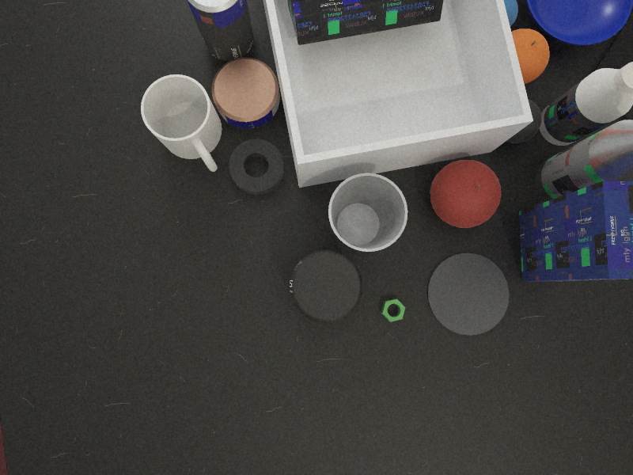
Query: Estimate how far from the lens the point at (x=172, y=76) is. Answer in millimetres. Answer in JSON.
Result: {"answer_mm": 563}
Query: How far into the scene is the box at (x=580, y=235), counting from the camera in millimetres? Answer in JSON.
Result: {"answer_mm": 493}
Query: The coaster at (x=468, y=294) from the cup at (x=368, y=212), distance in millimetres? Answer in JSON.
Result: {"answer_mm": 165}
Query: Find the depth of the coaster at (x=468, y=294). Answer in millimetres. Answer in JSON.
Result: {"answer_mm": 618}
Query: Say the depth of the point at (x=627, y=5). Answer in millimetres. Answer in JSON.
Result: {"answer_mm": 635}
